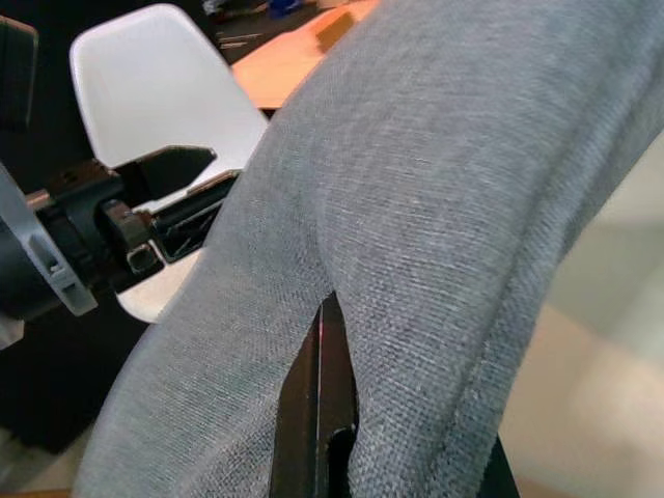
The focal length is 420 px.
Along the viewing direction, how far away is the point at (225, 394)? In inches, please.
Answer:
approximately 4.5 inches
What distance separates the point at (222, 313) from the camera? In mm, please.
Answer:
approximately 135 millimeters
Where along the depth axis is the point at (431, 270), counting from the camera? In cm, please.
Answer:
approximately 6.9 centimeters
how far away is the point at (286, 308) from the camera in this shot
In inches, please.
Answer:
approximately 4.7 inches
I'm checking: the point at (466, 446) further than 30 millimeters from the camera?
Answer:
yes
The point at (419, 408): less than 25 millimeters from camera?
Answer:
no
